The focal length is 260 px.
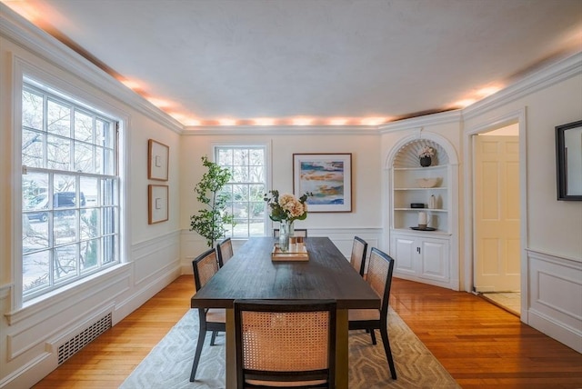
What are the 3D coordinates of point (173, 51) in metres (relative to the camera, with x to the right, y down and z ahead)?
(-1.00, -1.21, 2.24)

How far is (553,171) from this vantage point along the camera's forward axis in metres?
2.49

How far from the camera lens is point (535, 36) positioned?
6.71 ft

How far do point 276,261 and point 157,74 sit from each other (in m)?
2.23

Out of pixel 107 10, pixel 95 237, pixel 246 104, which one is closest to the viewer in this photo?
pixel 107 10

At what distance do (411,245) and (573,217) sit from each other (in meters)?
2.00

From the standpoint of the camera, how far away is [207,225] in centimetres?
408

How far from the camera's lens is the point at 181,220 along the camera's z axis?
14.8 feet

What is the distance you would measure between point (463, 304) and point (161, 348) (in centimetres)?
338

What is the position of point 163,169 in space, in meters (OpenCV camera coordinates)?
(-1.87, -0.37, 3.87)

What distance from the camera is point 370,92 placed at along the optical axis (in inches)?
125

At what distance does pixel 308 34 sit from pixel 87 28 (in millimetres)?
1623

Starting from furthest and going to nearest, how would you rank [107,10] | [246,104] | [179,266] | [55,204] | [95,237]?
[179,266], [246,104], [95,237], [55,204], [107,10]

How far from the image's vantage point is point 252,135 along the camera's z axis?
456cm

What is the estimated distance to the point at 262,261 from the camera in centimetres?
222

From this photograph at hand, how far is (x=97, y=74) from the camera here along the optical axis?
2439 mm

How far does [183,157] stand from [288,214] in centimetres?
302

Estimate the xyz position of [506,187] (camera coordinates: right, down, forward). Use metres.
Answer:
(2.94, -0.09, 3.60)

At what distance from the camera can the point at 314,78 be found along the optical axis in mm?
2783

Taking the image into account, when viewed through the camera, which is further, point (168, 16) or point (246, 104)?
point (246, 104)

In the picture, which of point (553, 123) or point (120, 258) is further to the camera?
point (120, 258)

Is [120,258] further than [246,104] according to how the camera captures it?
No

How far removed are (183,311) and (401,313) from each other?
2527 millimetres
